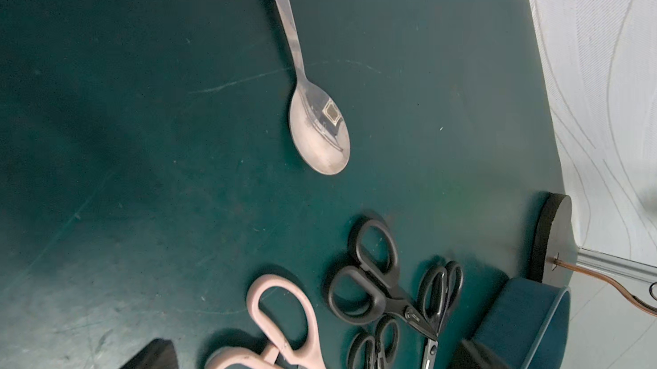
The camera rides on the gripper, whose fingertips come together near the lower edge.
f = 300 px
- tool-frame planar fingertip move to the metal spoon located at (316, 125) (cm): left: 0, up: 4
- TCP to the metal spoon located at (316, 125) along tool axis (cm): 10
